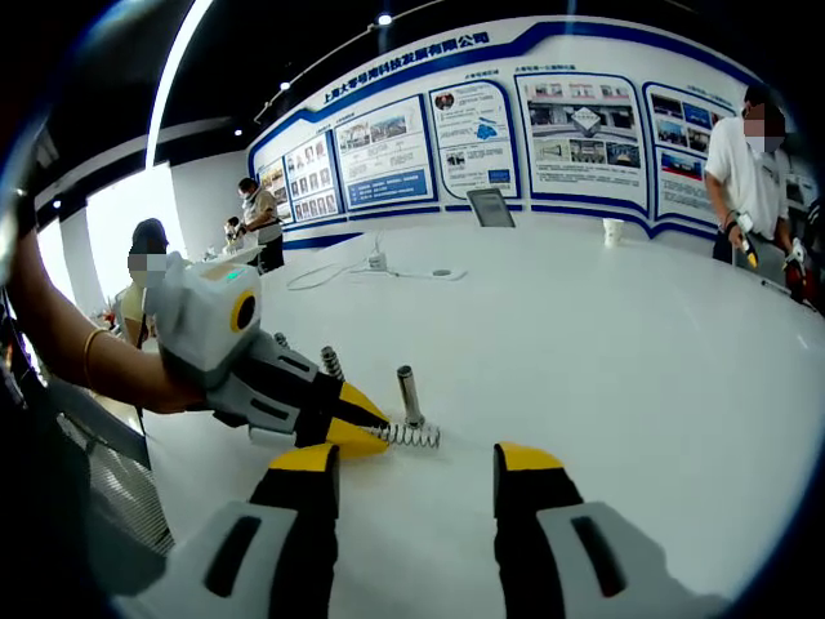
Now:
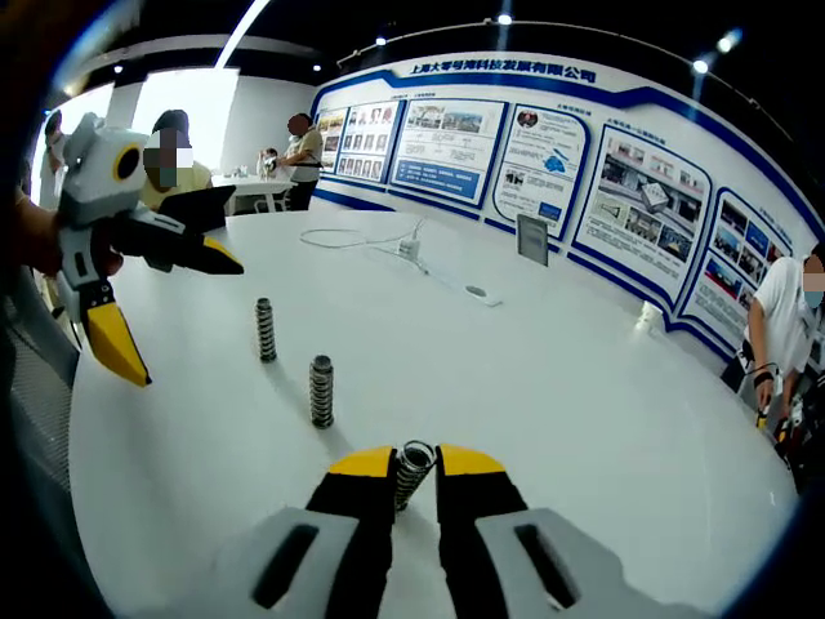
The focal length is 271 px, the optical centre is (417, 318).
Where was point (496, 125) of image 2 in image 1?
[420, 118]
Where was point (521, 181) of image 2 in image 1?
[462, 159]
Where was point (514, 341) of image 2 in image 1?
[481, 296]
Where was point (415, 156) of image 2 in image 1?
[360, 177]
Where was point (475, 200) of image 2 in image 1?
[429, 194]
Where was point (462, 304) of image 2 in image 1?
[438, 289]
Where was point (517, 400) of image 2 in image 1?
[488, 336]
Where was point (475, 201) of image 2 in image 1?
[429, 195]
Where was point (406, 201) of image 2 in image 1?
[369, 221]
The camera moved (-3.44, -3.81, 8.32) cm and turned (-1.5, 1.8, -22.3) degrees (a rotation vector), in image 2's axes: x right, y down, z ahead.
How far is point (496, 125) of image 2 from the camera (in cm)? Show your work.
Match in image 1: (420, 118)
Lens distortion: too large to triangulate
Depth ≈ 185.1 cm
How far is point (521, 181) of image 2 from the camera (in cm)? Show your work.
Match in image 1: (462, 159)
Lens distortion: too large to triangulate
Depth ≈ 189.8 cm
